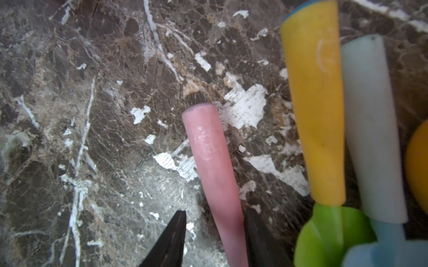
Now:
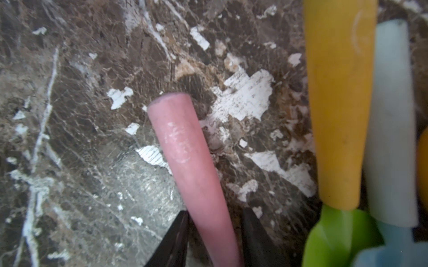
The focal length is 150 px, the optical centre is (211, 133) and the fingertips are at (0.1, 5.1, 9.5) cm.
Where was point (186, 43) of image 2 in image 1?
[192, 67]
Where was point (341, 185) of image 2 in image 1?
[326, 183]
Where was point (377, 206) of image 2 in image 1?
[368, 204]
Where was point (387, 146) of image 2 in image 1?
[371, 148]
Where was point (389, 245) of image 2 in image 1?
[381, 241]
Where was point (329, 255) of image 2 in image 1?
[322, 249]
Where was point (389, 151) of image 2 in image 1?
[373, 152]
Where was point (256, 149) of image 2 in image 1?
[253, 153]
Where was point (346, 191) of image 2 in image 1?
[331, 189]
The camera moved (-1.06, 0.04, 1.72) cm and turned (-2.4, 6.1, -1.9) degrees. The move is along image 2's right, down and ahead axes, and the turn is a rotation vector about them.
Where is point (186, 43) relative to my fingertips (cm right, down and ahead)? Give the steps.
Match in image 1: (192, 67)
Lens distortion: small, but non-square pixels can throw off triangulation
Estimated depth ≈ 10.7 cm
Right of the camera ≈ -1.8 cm
Down from the camera ≈ -6.0 cm
Offset = (right, down, depth) - fingertips = (-1.8, -6.0, 10.7) - (0.1, 5.1, 9.5) = (-1.9, -11.1, 1.2) cm
Between the fingers? no
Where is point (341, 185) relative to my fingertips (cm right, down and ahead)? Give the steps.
Match in image 1: (326, 183)
Lens distortion: small
Corrected for the turn = (326, 183) rotated by (2.4, -6.1, 1.9) degrees = (300, 176)
Shift in x = 300 - 341 = -41 px
Pixels from centre = 300 - 211 = 89 px
Depth = (focal length · move right - pixels from centre · move ahead) / shift = (150 · (-1.06) - 89 · 1.72) / (-41) = (-159 - 153.08) / (-41) = -312.08 / (-41) = 7.6 cm
Right of the camera ≈ 6.6 cm
Down from the camera ≈ 2.4 cm
Offset = (right, down, depth) - fingertips = (6.6, 2.4, 7.6) - (0.1, 5.1, 9.5) = (6.5, -2.7, -1.9) cm
Between the fingers? no
